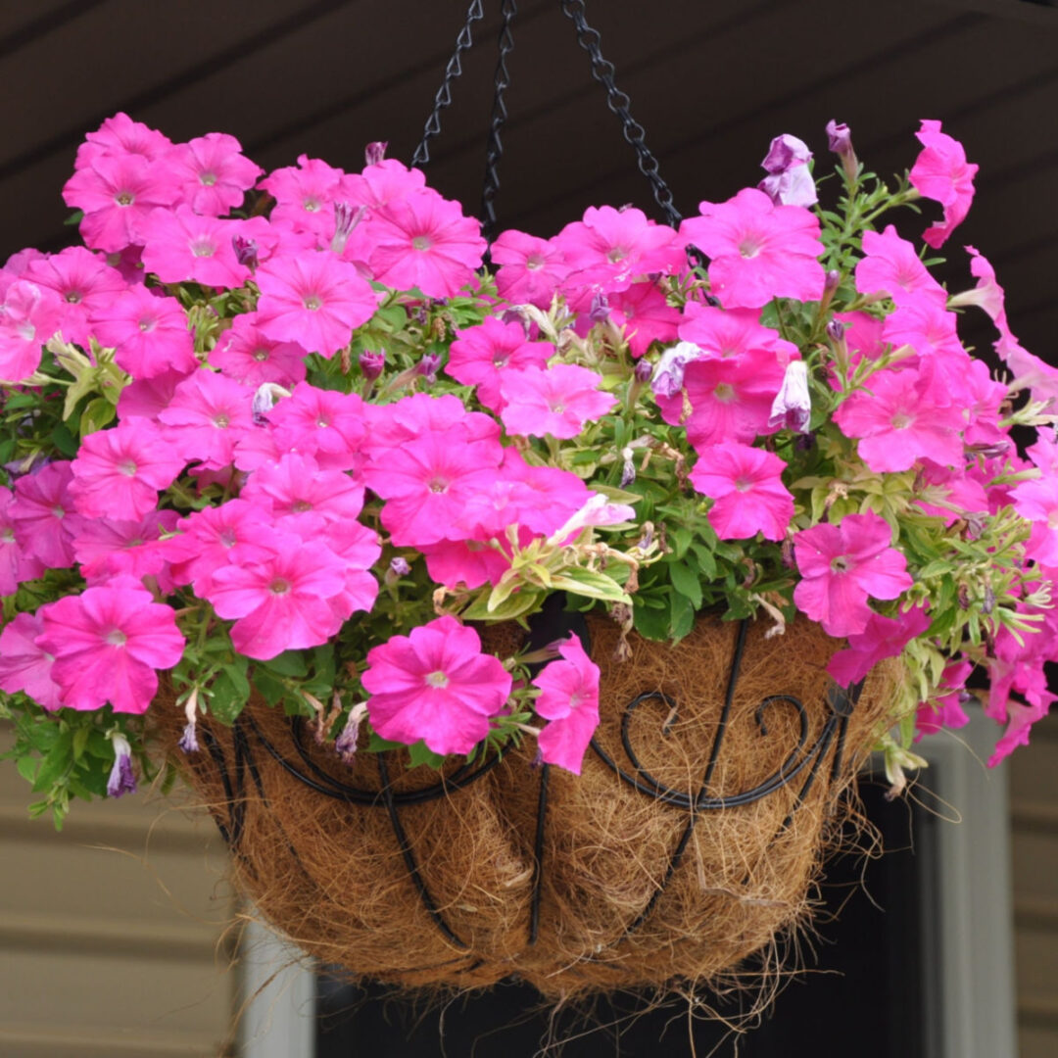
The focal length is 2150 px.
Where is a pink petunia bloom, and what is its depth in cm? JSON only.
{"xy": [435, 687], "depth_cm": 94.1}
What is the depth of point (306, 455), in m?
0.980
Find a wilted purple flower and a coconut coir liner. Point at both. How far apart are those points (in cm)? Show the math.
Wilted purple flower: at (793, 400), depth ≈ 98.9 cm
Coconut coir liner: at (583, 831), depth ≈ 103.7 cm
Difference across the image ≈ 22.5 cm
Depth difference = 103.7 − 98.9 = 4.8 cm
Total distance = √(difference across the image² + depth difference²) = √(22.5² + 4.8²) = 23.0 cm
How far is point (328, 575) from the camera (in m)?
0.925
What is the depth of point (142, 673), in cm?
93.6
